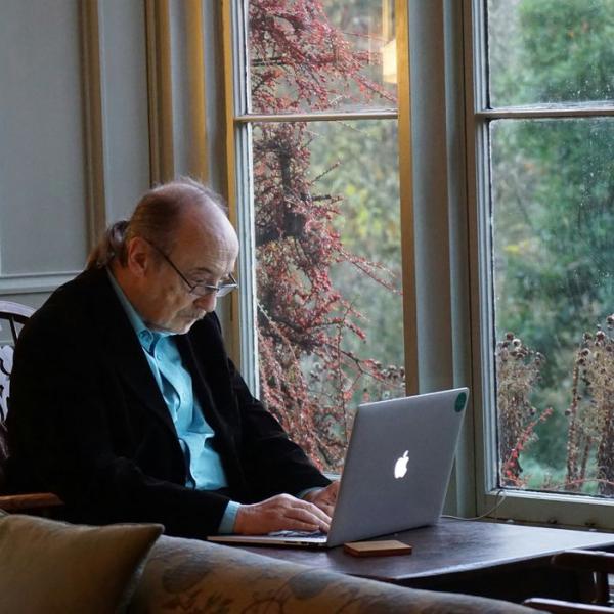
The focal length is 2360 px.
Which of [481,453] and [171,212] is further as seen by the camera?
[481,453]

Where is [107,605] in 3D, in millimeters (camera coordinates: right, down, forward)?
(-260, 390, 3085)

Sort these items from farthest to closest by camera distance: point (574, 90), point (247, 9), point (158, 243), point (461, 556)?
point (247, 9), point (574, 90), point (158, 243), point (461, 556)

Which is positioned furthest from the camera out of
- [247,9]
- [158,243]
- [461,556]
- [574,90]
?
[247,9]

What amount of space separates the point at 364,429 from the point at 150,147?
362 cm

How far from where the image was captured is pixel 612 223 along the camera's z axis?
6.10 meters

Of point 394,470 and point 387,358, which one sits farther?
point 387,358

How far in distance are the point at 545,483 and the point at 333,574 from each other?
356 centimetres

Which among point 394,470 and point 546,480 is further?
point 546,480

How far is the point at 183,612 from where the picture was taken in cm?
303

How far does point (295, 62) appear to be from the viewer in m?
7.25

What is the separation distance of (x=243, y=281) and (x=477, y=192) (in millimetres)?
1295

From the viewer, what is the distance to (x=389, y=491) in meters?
4.31

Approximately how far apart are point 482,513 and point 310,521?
213 centimetres

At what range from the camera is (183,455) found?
5039 mm

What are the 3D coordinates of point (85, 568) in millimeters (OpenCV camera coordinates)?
(-296, 349, 3147)

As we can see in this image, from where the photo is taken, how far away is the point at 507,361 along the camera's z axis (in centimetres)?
648

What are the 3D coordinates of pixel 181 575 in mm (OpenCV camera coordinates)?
(-166, 356, 3129)

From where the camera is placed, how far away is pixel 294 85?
726cm

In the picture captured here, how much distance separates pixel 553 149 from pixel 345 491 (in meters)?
2.28

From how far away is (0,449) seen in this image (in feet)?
17.5

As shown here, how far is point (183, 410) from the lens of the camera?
5.24 m

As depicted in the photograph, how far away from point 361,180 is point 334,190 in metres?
0.15
